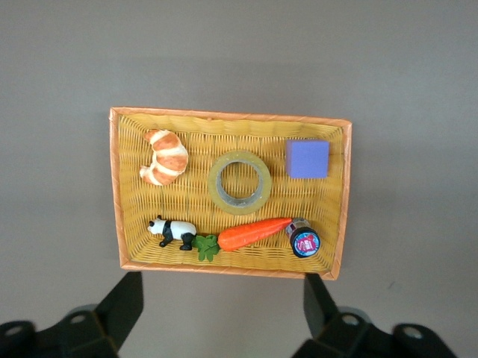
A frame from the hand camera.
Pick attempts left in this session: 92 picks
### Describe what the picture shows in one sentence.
A wicker basket on a gray surface holds a toy croissant, a roll of tape, a purple-blue block, a toy panda, a toy carrot and a small dark container, with black gripper fingers at the bottom edge.

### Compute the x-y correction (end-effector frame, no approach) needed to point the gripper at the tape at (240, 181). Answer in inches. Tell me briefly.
0.3 inches to the right and 1.2 inches up.

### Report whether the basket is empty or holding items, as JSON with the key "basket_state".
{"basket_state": "holding items"}

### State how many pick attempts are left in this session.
92 picks

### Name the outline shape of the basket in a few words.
Roughly rectangular

